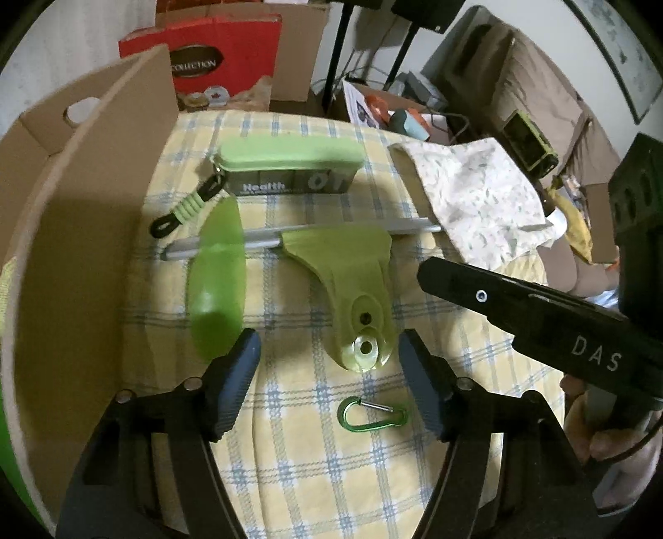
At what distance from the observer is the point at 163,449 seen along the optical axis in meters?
0.10

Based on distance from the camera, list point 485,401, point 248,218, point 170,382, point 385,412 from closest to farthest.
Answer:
point 485,401 → point 170,382 → point 385,412 → point 248,218

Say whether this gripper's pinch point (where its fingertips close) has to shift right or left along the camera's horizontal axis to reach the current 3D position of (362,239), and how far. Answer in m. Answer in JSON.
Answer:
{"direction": "right", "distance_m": 0.021}

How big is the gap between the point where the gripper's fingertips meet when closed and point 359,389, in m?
0.05

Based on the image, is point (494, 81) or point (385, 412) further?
point (494, 81)

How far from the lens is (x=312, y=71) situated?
0.46 meters

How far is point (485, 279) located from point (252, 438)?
0.473ft

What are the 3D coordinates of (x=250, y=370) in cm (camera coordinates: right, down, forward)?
(-3.3, 4.2, 9.5)

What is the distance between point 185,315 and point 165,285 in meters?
0.03

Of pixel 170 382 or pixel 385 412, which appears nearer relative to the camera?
pixel 170 382

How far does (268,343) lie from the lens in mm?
142

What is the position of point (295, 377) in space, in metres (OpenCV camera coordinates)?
(-0.020, 0.064, 0.137)

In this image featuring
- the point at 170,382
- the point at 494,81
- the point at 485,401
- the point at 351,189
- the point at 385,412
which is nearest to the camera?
the point at 485,401

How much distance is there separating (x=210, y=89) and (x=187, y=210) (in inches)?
15.97

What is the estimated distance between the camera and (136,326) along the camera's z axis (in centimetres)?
12.2

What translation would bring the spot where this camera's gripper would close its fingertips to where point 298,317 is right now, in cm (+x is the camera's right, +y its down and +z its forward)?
(-1.9, -0.4, 2.3)

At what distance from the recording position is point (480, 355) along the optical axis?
17.3 cm

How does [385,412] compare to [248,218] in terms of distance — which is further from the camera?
[248,218]

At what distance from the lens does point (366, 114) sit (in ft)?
1.74

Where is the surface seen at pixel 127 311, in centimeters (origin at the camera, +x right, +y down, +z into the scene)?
(-12.9, 2.8, 12.3)

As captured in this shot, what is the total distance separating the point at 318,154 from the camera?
6.36 inches

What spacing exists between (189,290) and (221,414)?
95 millimetres

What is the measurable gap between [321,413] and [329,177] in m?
0.16

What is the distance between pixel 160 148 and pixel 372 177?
0.641ft

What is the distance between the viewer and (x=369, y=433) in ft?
0.43

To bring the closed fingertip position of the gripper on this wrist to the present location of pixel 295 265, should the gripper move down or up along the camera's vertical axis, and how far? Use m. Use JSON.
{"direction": "up", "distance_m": 0.036}

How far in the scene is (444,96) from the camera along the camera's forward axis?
2.245 ft
